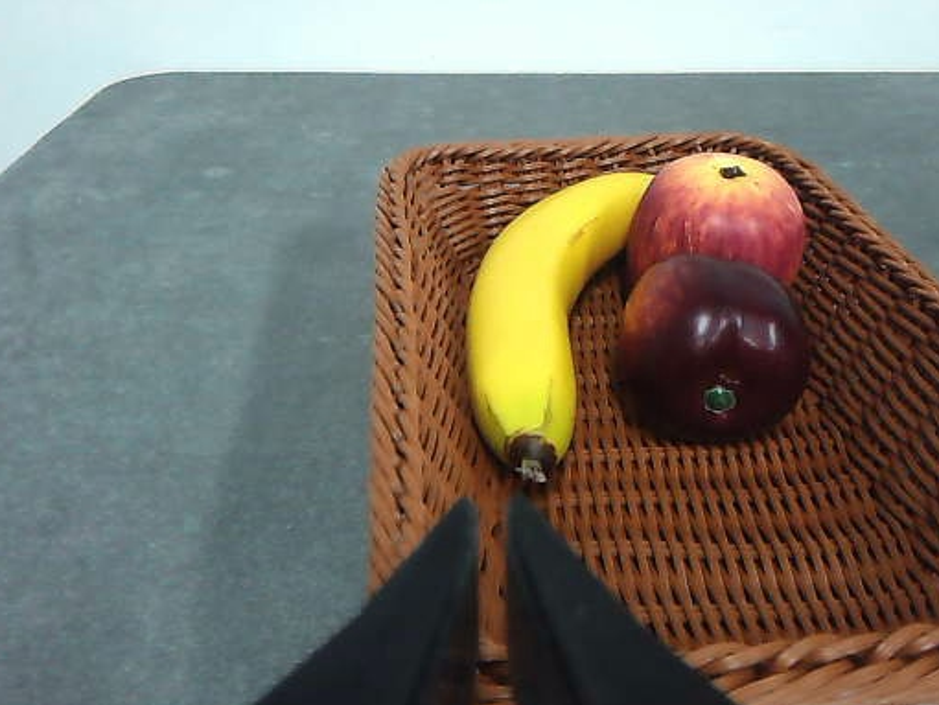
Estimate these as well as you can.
- If the image's left-right axis were reversed, which side of the banana would the red apple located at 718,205 be on: right or left?
1) right
2) left
- 2
- In image coordinates where y increases downward, which object has the bigger y value: the red apple or the dark purple fruit located at 713,346?
1) the dark purple fruit
2) the red apple
- 1
- Rotating the image by a full turn, which half holds the dark purple fruit located at 713,346, right or left?
1) right
2) left
- 1
- Is it false or true that the red apple lies on the side of the banana opposite the left?
1) false
2) true
- 2
